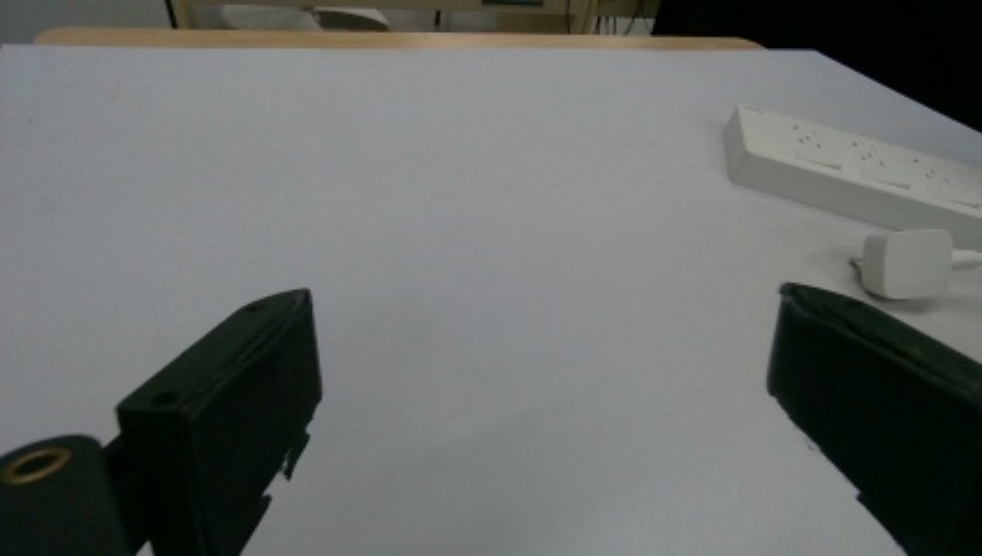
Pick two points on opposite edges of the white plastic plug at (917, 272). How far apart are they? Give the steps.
True size ~ 3.6 cm
Edge pixels: (917, 230), (917, 297)
Size in the image = 297 - 230 = 67 px
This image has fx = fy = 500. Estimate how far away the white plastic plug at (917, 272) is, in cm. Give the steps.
Depth = focal length * true size / size in the image = 500 * 3.6 / 67 = 26.9 cm
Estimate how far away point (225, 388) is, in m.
0.065
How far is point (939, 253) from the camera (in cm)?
26.1
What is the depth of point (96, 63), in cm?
32.8
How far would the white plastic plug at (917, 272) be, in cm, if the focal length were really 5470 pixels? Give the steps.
Depth = focal length * true size / size in the image = 5470 * 3.6 / 67 = 293.9 cm
